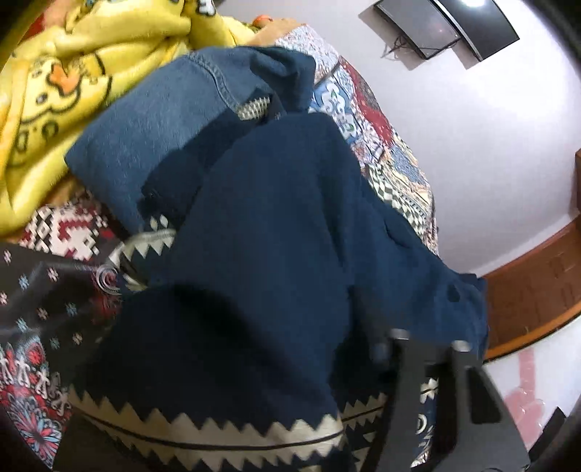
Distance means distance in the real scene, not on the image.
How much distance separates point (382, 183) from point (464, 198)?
1.402 m

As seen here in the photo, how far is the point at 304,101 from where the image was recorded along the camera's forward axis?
24.4 centimetres

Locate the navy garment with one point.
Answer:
[275,225]

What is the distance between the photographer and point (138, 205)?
97mm

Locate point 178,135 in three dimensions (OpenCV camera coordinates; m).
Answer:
(-0.070, -0.061, 0.116)

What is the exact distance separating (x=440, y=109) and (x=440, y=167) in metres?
0.385

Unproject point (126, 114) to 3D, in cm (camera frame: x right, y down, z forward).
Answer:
(-10.0, -7.2, 9.3)

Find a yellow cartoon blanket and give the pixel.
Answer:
[54, 90]

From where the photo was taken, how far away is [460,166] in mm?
1077

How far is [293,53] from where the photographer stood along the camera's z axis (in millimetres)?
200

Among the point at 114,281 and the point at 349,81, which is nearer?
the point at 114,281

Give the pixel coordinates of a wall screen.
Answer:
[450, 32]

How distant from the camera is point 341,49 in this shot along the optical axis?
0.847 meters

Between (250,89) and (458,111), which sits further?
(458,111)

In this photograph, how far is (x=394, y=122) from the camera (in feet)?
3.483

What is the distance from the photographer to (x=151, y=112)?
0.104 m

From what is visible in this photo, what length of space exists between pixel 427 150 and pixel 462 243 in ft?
3.026

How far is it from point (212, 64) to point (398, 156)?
45.8cm

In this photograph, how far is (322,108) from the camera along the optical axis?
0.312 m

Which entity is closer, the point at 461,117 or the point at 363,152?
the point at 363,152
